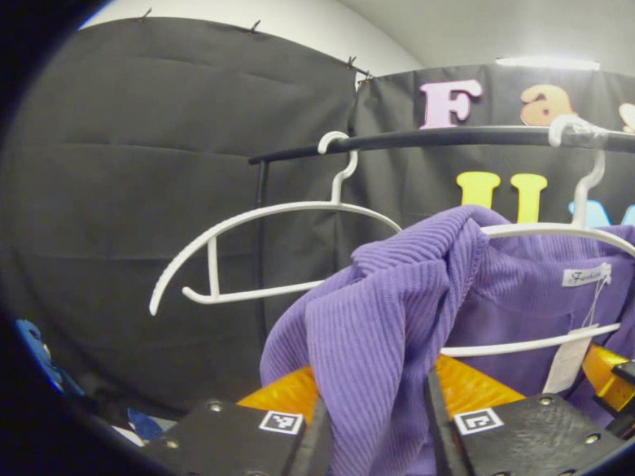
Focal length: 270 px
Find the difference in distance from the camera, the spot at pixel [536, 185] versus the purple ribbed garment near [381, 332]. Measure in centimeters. 57.4
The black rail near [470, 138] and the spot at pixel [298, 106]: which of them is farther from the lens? spot at pixel [298, 106]
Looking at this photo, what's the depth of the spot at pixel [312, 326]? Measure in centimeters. 11.3
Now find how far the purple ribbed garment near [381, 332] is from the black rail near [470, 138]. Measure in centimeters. 18.8
